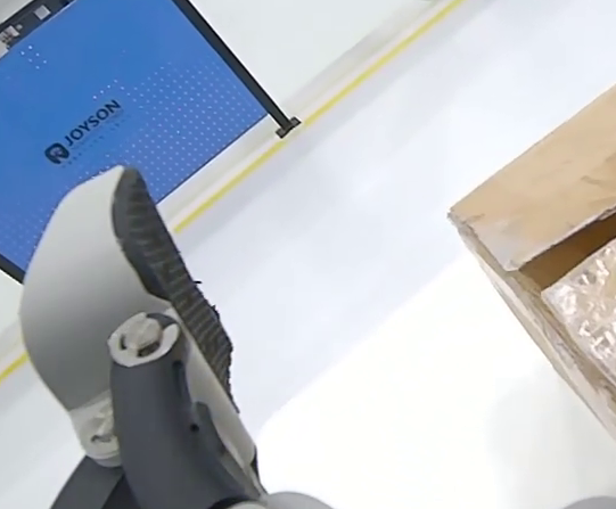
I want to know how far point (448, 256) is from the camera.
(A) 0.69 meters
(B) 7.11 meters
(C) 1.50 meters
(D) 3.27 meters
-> C
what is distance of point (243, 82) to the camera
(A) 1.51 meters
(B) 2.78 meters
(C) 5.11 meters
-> B
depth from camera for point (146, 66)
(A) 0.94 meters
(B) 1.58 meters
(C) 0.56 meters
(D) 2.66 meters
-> D
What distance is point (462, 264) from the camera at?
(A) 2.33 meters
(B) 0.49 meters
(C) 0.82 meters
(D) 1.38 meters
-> B
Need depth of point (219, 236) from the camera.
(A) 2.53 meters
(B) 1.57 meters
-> A
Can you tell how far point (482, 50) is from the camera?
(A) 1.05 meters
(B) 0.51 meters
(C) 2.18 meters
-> C
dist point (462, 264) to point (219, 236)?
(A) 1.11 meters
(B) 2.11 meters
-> B
